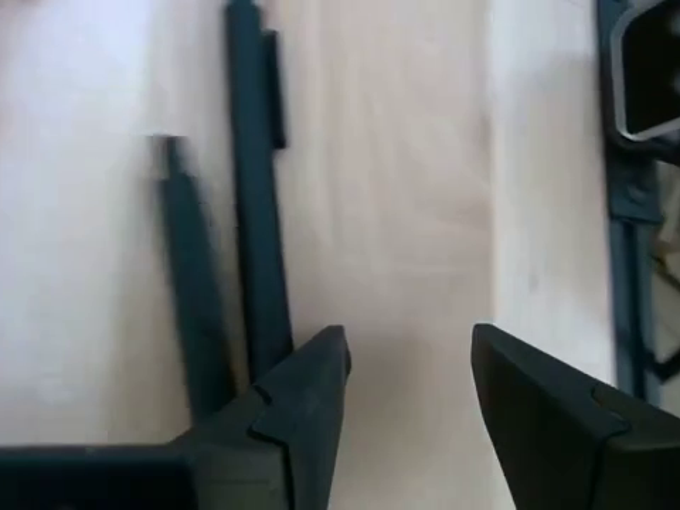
From where this photo was taken, how far away is pixel [111, 288]?
Around 3.8 inches
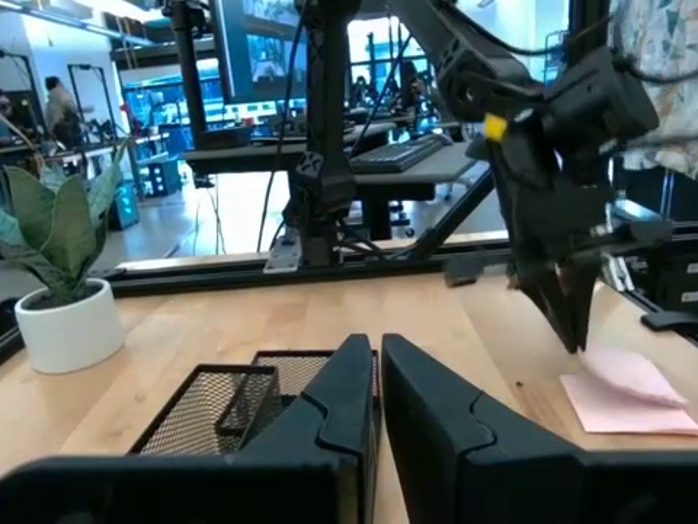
From where this photo was taken, how far away is pixel [640, 472]?
Around 1.4 inches
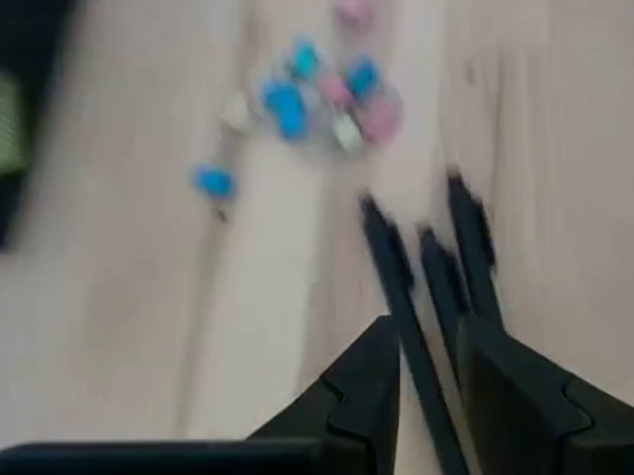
From where this photo was taken, how far away is pixel [30, 6]?
Around 9.5 inches
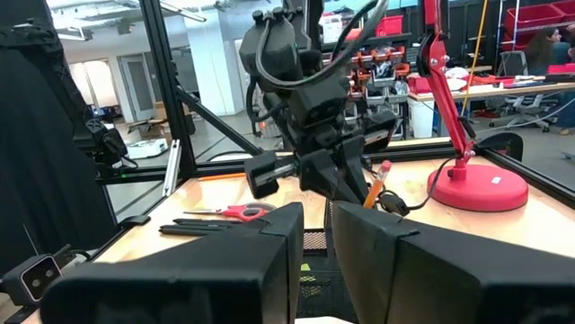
From where this photo was taken, how far away is pixel [88, 256]?
Around 18.2 inches
